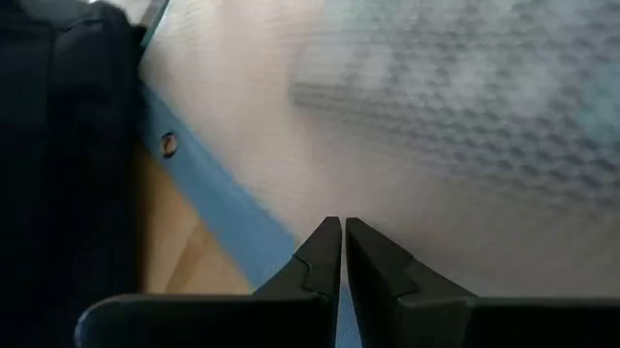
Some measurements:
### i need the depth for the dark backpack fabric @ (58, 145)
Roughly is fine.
6 in

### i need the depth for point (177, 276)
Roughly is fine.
6 in

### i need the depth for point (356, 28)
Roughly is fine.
5 in

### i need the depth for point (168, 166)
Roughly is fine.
6 in

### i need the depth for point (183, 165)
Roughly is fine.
6 in

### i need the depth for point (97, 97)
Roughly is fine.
6 in

